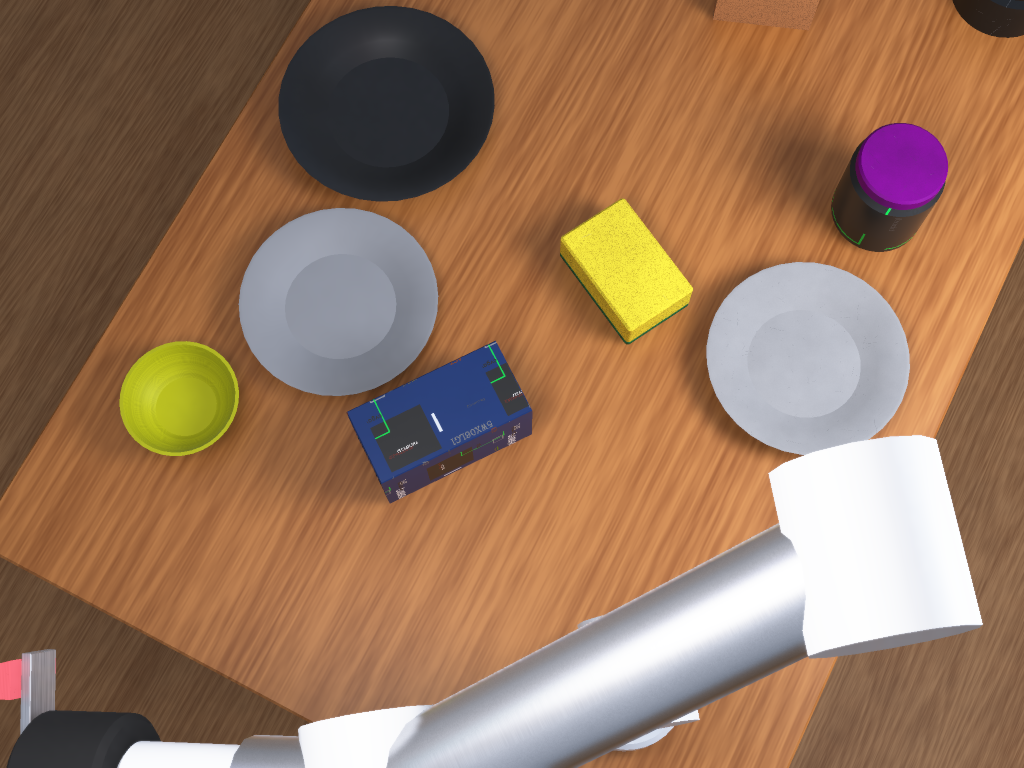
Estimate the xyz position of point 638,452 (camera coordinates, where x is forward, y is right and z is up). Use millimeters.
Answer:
(1219, 106, -57)

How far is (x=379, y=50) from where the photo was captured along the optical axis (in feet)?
4.34

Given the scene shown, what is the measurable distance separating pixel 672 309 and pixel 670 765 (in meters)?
0.37

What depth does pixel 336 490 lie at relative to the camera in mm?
1213

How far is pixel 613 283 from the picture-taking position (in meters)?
1.22

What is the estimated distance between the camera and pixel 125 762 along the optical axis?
73.2 cm

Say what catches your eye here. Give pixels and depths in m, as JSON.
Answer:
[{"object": "plate", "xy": [338, 301], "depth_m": 1.256}]

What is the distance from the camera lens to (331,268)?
4.150 ft

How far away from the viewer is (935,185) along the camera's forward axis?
1174 mm

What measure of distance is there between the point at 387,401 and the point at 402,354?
85 mm

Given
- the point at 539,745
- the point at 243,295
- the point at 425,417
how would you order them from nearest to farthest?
the point at 539,745 → the point at 425,417 → the point at 243,295

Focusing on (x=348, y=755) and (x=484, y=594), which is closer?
(x=348, y=755)

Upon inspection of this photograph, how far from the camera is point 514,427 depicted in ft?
3.85

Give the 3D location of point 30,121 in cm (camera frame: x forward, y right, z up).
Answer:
(209.5, -69.4, 37.8)

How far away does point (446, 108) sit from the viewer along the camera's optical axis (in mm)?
1308

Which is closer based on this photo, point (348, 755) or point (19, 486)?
point (348, 755)

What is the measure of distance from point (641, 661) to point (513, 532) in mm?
581

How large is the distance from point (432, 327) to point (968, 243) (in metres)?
0.47
